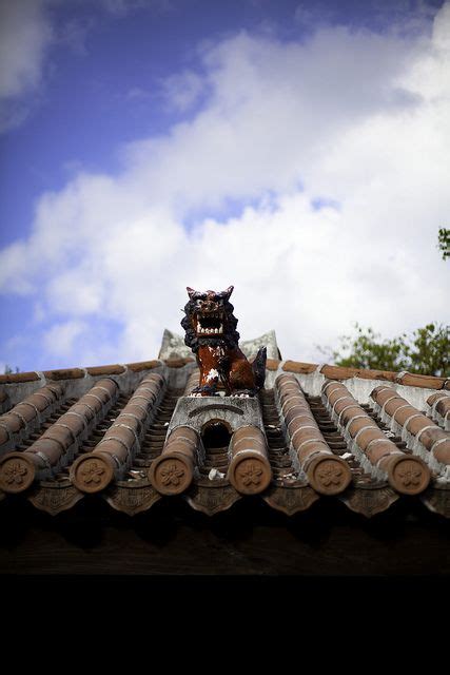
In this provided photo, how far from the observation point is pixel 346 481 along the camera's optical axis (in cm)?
368

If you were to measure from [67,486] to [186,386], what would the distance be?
4.48 meters

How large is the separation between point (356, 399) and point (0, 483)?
4364mm

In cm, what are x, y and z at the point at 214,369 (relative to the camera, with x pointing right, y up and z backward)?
(-10, -30, -617)

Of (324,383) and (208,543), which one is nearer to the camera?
(208,543)

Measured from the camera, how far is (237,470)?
375 centimetres

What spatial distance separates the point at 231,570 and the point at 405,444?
2107mm

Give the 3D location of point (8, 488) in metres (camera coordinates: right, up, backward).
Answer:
(-1.25, -0.87, -3.79)

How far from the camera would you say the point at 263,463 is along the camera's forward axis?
3.76 m

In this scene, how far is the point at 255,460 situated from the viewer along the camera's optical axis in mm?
3764

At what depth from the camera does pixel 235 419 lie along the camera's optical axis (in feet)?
17.6

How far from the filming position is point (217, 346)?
6273mm

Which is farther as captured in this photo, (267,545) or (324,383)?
(324,383)

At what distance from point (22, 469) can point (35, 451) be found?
0.71m

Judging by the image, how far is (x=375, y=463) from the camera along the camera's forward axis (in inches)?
169

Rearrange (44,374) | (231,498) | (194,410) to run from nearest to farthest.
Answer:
(231,498)
(194,410)
(44,374)

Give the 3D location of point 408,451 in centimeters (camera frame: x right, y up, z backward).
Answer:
(143, -89, -513)

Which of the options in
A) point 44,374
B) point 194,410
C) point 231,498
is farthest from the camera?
point 44,374

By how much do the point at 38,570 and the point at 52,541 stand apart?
0.18 meters

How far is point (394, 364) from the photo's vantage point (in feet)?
64.3

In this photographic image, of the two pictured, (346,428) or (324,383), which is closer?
(346,428)

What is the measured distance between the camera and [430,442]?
15.5 ft

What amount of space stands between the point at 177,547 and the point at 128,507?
42cm
